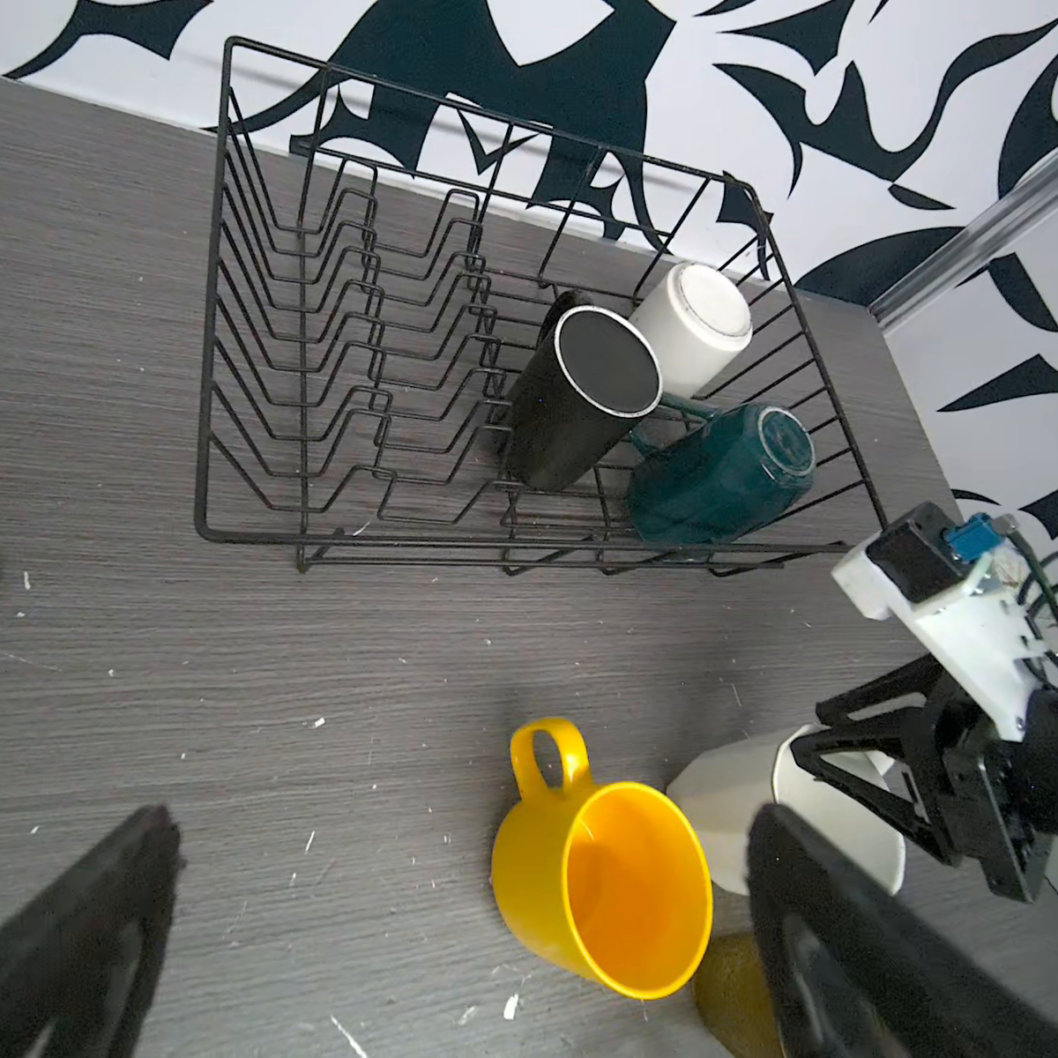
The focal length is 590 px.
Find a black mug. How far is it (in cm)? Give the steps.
Pixel: (590, 383)
Opposite edges: (522, 373), (632, 427)
Apparent size = √((632 − 522)² + (427 − 373)²) = 123 px
Real size ≈ 7.6 cm
Distance from the camera = focal length × real size ÷ apparent size = 590 × 7.6 ÷ 123 = 36.5 cm
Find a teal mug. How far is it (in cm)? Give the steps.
Pixel: (708, 487)
Opposite edges: (635, 467), (813, 477)
Apparent size = √((813 − 635)² + (477 − 467)²) = 178 px
Real size ≈ 11.8 cm
Distance from the camera = focal length × real size ÷ apparent size = 590 × 11.8 ÷ 178 = 39.1 cm
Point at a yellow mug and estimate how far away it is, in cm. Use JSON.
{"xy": [602, 875], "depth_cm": 35.5}
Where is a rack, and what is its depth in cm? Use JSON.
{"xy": [378, 292], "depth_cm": 48.5}
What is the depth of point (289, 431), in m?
0.42
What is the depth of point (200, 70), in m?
0.49
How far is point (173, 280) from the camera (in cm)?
43.4
